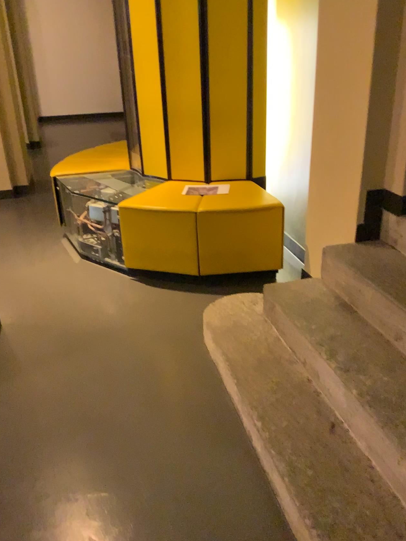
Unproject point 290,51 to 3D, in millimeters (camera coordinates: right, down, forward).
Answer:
(534, -1339, 3111)

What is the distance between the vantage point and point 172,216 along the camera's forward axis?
3012mm

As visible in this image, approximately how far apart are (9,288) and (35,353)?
821 millimetres

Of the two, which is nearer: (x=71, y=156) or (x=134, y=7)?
(x=134, y=7)

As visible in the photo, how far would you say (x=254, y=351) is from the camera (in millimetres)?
2223

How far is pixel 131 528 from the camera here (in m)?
1.59

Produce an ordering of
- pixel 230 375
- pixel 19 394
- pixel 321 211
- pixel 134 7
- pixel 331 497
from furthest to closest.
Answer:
pixel 134 7, pixel 321 211, pixel 19 394, pixel 230 375, pixel 331 497

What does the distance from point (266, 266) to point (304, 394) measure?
1306 millimetres

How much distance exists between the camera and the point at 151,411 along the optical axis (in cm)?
210

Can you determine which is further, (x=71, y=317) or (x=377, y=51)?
(x=71, y=317)

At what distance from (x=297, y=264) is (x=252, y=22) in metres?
1.54

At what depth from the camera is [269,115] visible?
332 cm

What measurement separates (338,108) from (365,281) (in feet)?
2.97

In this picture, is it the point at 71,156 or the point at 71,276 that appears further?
the point at 71,156

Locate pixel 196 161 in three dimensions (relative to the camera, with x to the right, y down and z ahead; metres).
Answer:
(-0.04, -0.74, 3.47)

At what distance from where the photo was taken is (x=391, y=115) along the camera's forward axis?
2218 mm

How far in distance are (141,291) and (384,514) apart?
2.00 meters

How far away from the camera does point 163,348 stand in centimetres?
252

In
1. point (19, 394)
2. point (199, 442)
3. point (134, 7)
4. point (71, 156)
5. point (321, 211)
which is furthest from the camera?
point (71, 156)

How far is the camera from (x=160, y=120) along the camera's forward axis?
3479 millimetres

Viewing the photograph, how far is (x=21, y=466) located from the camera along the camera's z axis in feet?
6.09

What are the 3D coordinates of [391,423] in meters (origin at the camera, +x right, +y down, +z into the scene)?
(0.57, 0.46, 1.54)

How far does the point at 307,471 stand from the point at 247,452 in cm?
32
